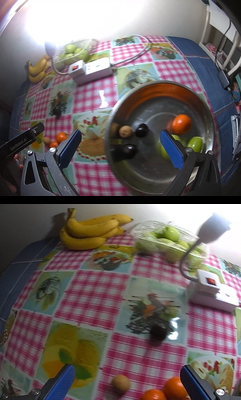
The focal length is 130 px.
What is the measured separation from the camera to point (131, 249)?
0.315 m

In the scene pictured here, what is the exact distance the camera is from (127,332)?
7.59 inches

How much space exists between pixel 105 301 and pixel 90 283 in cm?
5.5

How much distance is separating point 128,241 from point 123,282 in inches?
6.61

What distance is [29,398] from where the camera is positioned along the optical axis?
46 millimetres

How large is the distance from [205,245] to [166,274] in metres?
0.151

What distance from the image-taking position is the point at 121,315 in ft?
0.689

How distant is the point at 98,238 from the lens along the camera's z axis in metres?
0.310

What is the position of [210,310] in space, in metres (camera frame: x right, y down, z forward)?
(0.177, 0.007, 0.205)

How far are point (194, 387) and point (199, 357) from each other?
4.76 inches

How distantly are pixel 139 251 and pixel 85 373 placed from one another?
287 mm

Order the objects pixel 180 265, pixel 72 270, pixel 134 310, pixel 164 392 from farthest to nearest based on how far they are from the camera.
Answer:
pixel 72 270 > pixel 134 310 > pixel 180 265 > pixel 164 392

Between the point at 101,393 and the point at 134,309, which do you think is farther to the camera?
the point at 134,309

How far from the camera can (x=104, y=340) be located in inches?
7.43

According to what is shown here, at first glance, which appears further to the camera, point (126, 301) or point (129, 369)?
point (126, 301)

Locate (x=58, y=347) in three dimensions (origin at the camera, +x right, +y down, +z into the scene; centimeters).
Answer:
(-10.7, 7.2, 18.7)

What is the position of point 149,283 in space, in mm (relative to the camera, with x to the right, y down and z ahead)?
(55, -36, 242)

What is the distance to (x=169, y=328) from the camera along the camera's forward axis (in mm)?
191

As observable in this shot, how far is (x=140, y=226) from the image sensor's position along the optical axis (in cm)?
29.1

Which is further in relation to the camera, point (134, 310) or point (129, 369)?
point (134, 310)

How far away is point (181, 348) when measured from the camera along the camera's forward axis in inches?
6.73

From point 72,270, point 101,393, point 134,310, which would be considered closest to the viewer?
point 101,393

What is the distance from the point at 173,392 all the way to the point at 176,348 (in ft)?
0.238
